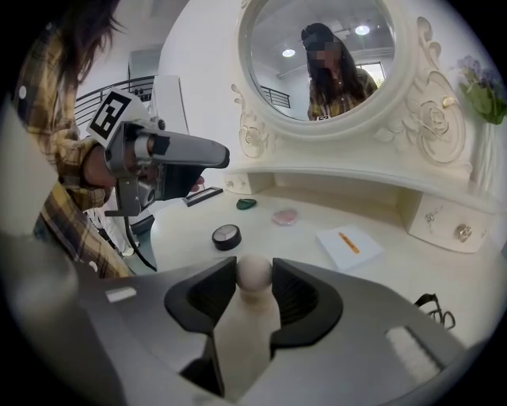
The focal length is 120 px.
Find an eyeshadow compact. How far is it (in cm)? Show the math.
Pixel: (226, 235)
Endpoints: (212, 242), (240, 233)
Span in pixels = √((240 − 212)² + (242 − 233)²) = 29 px
Actual span ≈ 4.7 cm
Distance from the camera = focal length × actual span ÷ span in pixels = 120 × 4.7 ÷ 29 = 19.4 cm
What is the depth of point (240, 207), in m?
0.306
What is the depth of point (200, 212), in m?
0.332
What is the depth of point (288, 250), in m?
0.156
